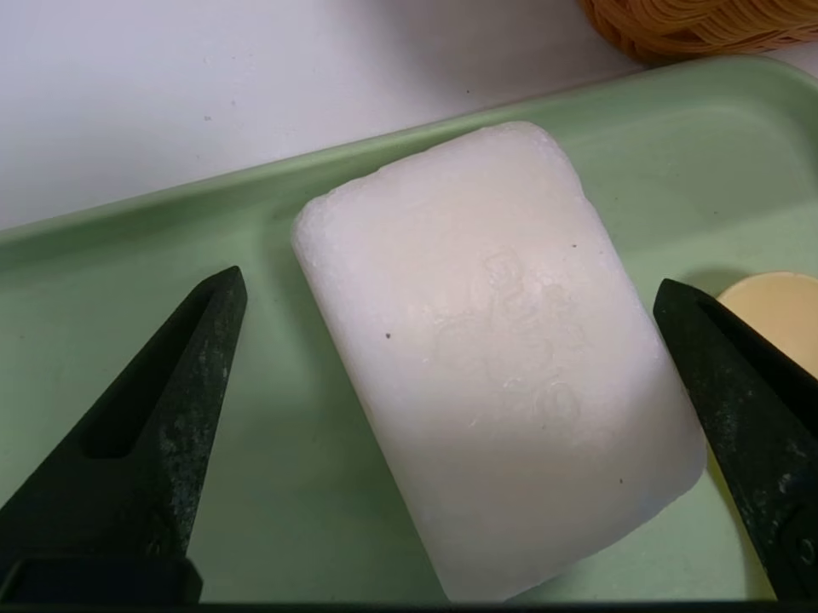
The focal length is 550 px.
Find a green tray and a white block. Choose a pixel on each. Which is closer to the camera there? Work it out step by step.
Green tray: at (14, 340), depth ≈ 12.2 cm
White block: at (497, 357), depth ≈ 10.1 cm
Compare the depths: 10.1 < 12.2
Closer: white block
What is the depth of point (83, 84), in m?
0.136
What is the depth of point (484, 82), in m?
0.146
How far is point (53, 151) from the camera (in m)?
0.132
